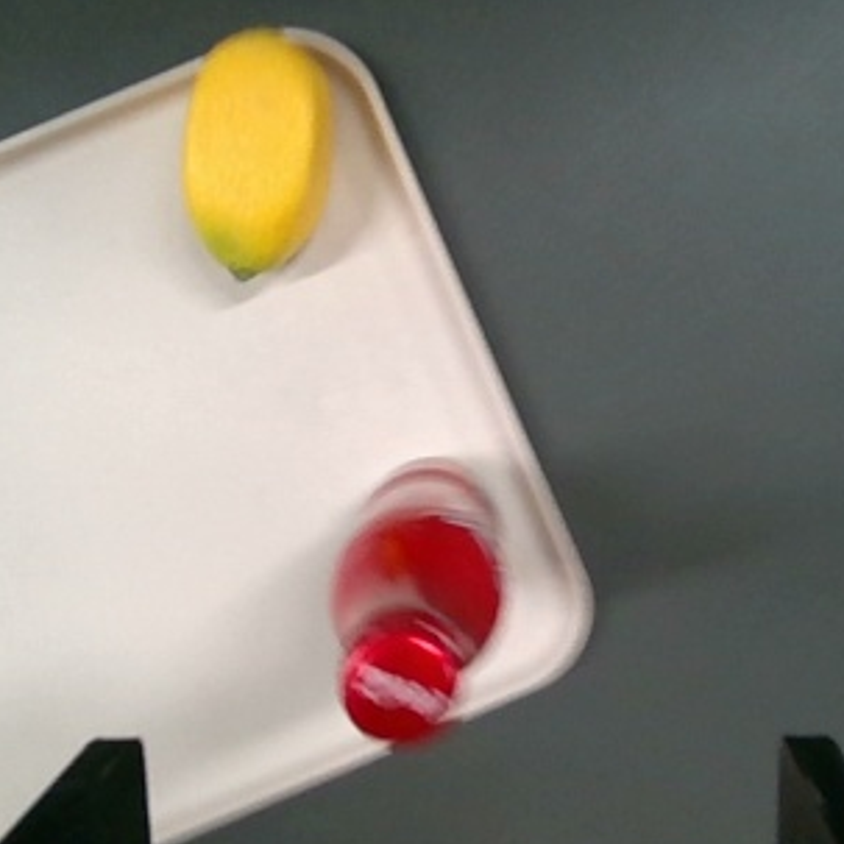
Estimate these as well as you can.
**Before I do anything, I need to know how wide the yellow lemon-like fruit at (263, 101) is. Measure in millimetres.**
About 47mm, judging by the image.

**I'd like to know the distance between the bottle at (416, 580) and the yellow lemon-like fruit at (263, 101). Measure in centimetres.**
Close to 16.8cm.

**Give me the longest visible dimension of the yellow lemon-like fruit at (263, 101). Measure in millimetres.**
It comes to about 80mm.

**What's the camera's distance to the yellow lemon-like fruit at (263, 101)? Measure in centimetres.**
The yellow lemon-like fruit at (263, 101) sits about 35.0cm away.

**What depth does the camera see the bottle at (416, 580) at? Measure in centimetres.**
The camera is 28.5cm from the bottle at (416, 580).

